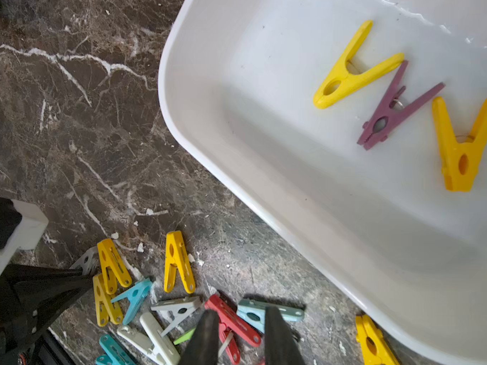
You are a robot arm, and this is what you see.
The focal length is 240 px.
* **the orange-yellow clothespin at pixel (377, 354) forward distance from tips along the approach axis:** 0.037m
* **wrist-cam end effector alignment to the orange-yellow clothespin at pixel (377, 354):** 0.094m to the right, 0.084m down
* **lateral and vertical gripper move to the yellow clothespin at pixel (460, 156):** 0.131m to the right, 0.038m up
